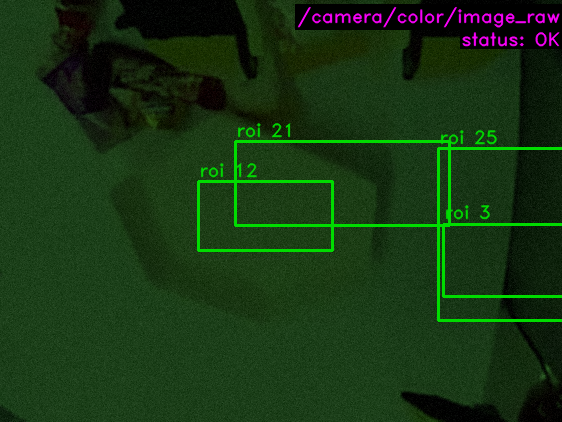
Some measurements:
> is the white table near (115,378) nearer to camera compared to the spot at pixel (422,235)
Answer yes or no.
no
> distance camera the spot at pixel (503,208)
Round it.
33 cm from the camera.
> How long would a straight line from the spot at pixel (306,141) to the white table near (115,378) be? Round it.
Approximately 56 cm.
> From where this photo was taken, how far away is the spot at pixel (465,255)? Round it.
37 cm.
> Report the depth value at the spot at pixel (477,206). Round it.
33 cm from the camera.
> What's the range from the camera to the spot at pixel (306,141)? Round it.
The spot at pixel (306,141) sits about 31 cm away.
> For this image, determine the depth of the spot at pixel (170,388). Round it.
It's 65 cm away.
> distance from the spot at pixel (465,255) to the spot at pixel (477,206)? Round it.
The distance is about 6 cm.
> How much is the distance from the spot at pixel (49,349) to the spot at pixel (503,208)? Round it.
Straight line: 67 cm.
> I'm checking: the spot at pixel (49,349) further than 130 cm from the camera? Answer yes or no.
no
